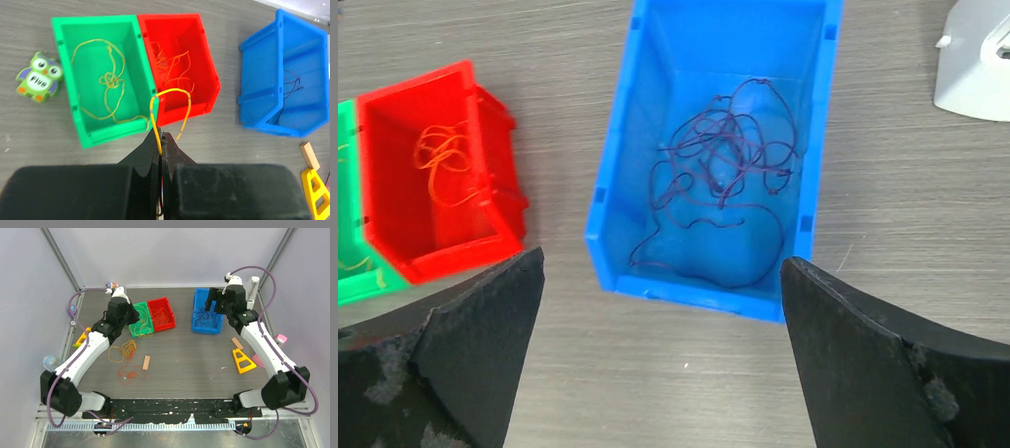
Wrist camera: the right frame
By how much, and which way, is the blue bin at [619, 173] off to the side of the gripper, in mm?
left 34 millimeters
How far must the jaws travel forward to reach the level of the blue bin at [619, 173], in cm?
roughly 14.0 centimeters
